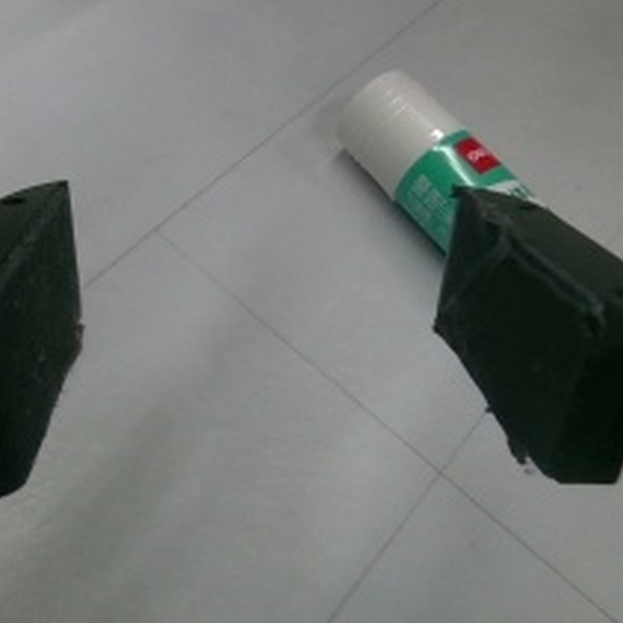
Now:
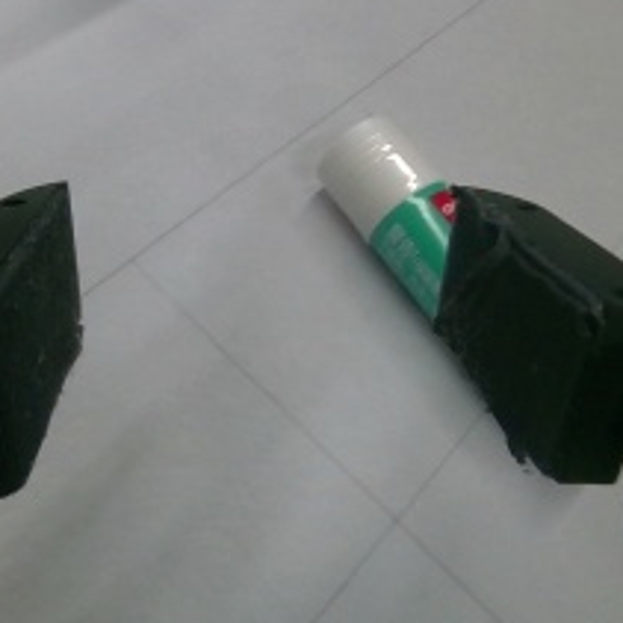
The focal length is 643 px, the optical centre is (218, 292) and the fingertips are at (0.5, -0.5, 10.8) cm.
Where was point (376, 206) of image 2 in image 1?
[399, 159]
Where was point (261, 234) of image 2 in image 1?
[284, 197]
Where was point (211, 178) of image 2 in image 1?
[230, 146]
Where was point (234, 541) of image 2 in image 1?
[275, 500]
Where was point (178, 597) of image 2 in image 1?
[223, 557]
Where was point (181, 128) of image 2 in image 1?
[197, 99]
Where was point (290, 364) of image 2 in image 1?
[322, 323]
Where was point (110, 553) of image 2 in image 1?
[152, 517]
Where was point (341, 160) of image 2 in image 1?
[360, 118]
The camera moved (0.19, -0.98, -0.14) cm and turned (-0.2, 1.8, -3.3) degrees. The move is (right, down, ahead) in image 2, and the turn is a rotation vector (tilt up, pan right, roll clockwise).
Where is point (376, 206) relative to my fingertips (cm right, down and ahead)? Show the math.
Match in image 1: (399, 159)
Lens distortion: small
Corrected for the turn = (399, 159) rotated by (0.2, -1.8, 3.3) degrees = (385, 168)
Disparity in y = 168 - 206 = -38 px
Pixels from centre = 168 - 292 = -124 px
Depth = (focal length * move down - pixels from centre * move ahead) / disparity = (643 * (-0.98) - (-124) * (-0.14)) / (-38) = (-630.14 - 17.36) / (-38) = -647.5 / (-38) = 17.0 cm
Right of the camera = (x - centre x) * depth / focal length = (376 - 218) * 17.0 / 643 = 4.2 cm
Down from the camera = (y - centre y) * depth / focal length = (206 - 292) * 17.0 / 643 = -2.3 cm
From the fingertips = (right, down, depth) - fingertips = (4.2, -2.3, 17.0) - (0.5, -0.5, 10.8) = (3.7, -1.8, 6.2) cm
Between the fingers? no
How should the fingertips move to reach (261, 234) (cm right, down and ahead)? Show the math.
Match in image 1: (284, 197)
Lens distortion: small
Corrected for the turn = (284, 197) rotated by (0.2, -1.8, 3.3) degrees = (269, 198)
Disparity in y = 198 - 234 = -36 px
Pixels from centre = 198 - 292 = -94 px
Depth = (focal length * move down - pixels from centre * move ahead) / disparity = (643 * (-0.98) - (-94) * (-0.14)) / (-36) = (-630.14 - 13.16) / (-36) = -643.3 / (-36) = 17.9 cm
Right of the camera = (x - centre x) * depth / focal length = (261 - 218) * 17.9 / 643 = 1.2 cm
Down from the camera = (y - centre y) * depth / focal length = (234 - 292) * 17.9 / 643 = -1.6 cm
From the fingertips = (right, down, depth) - fingertips = (1.2, -1.6, 17.9) - (0.5, -0.5, 10.8) = (0.7, -1.1, 7.1) cm
Between the fingers? no
